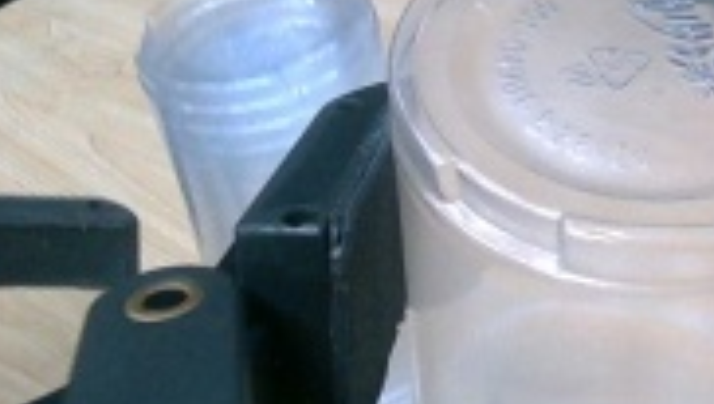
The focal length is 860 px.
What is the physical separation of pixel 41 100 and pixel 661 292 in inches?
19.61

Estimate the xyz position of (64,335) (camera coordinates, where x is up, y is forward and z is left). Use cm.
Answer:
(-5.3, 38.9, 11.5)

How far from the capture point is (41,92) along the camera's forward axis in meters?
0.530

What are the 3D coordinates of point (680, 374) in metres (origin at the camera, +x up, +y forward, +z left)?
(-0.016, 0.077, -0.030)

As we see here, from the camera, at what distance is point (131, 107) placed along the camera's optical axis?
502mm

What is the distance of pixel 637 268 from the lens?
0.070 metres

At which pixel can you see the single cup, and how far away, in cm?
(633,229), 6.8 cm

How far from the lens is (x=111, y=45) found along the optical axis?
0.555 meters

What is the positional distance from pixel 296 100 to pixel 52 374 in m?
0.242

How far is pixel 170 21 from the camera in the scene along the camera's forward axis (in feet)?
0.619

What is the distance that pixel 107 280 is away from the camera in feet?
0.812

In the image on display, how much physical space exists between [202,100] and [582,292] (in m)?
0.118

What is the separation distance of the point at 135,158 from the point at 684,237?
424 mm

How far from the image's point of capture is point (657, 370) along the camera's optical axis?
77mm

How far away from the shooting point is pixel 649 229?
0.222 ft
